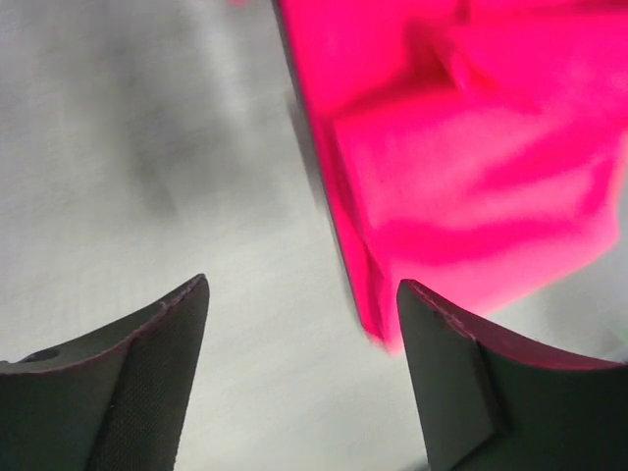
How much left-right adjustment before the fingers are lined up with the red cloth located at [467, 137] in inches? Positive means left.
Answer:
-3.1
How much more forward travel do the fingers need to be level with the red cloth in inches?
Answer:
3.0
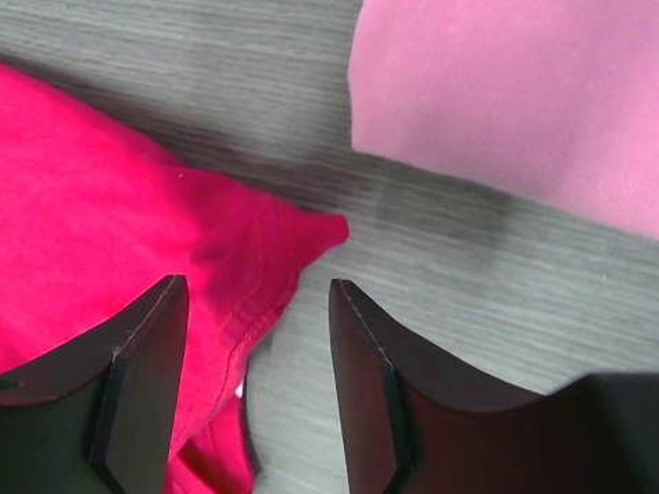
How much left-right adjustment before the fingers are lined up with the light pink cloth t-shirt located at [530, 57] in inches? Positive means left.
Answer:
-2.3
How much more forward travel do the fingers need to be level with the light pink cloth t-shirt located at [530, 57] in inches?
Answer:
0.6
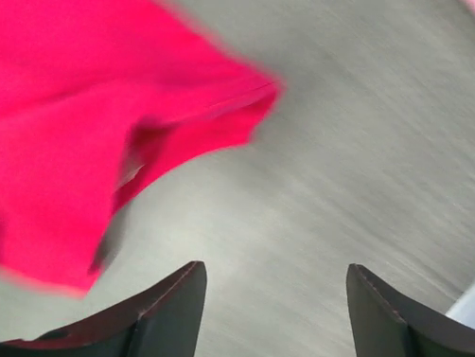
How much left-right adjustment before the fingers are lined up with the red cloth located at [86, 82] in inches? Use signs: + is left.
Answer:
+4.7
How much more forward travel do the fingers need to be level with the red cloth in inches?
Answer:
5.3
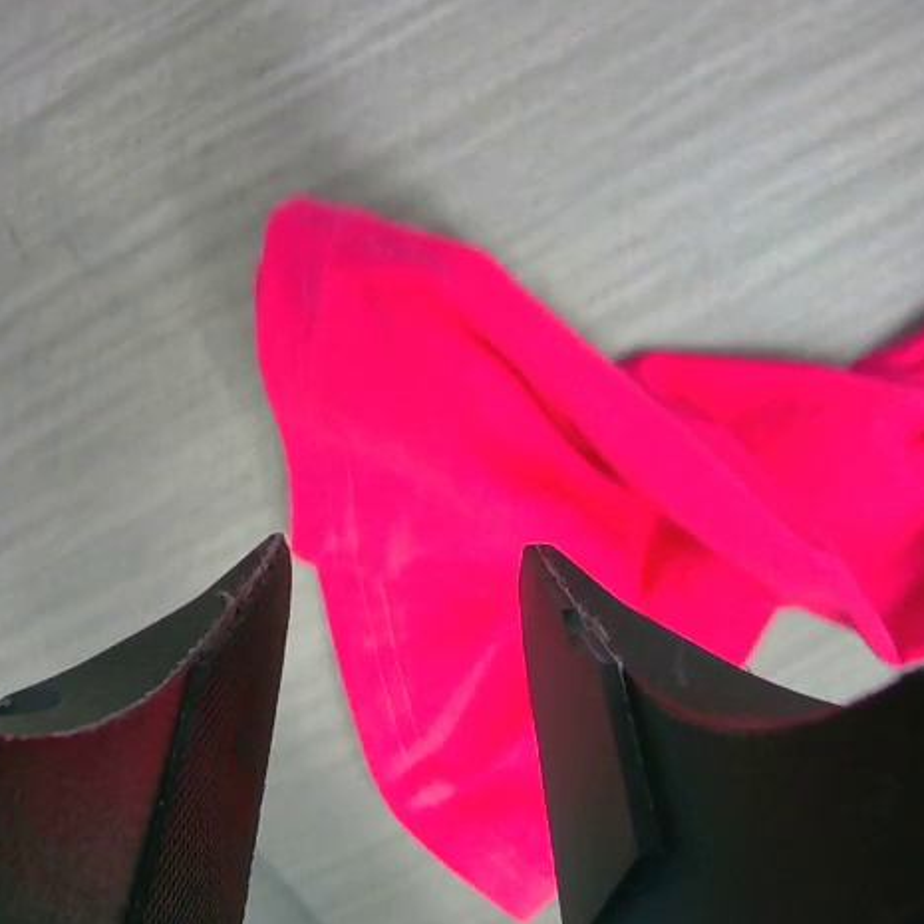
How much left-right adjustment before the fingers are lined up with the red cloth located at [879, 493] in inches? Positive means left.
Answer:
-6.0
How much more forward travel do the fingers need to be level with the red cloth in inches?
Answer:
2.8
